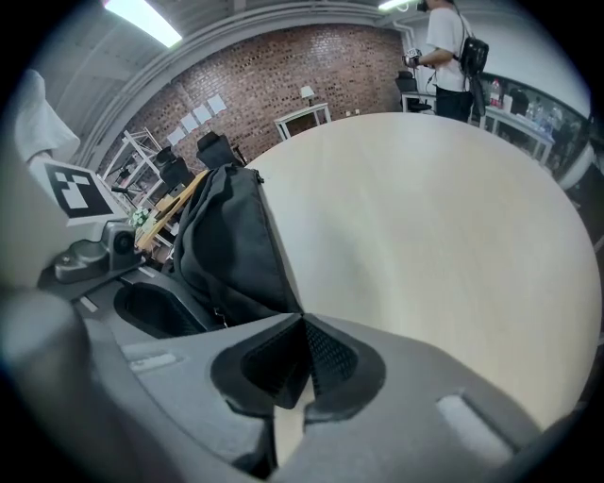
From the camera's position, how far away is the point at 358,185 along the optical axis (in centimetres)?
22.2

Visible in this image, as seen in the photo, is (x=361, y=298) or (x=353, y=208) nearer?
(x=361, y=298)

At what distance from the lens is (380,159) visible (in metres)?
0.247

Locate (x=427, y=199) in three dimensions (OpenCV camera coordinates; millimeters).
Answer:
(172, -61, 161)

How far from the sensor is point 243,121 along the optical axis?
194.6cm

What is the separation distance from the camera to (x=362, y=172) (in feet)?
0.783

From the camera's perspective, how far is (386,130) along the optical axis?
334 mm

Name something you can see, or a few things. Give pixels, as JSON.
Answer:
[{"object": "brick wall", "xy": [284, 67]}, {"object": "strip light", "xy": [142, 22]}]

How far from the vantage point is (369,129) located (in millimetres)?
369

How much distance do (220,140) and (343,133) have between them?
2.201 meters

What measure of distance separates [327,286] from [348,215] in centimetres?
10.2

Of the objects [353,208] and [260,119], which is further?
[260,119]

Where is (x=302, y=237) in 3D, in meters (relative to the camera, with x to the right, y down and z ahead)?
(-0.005, -0.007, 0.196)

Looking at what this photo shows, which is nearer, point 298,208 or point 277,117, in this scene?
point 298,208

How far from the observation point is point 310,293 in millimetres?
145

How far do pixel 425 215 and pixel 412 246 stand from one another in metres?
0.054

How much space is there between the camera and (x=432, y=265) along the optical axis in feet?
0.381

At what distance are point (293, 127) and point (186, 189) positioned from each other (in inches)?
93.00
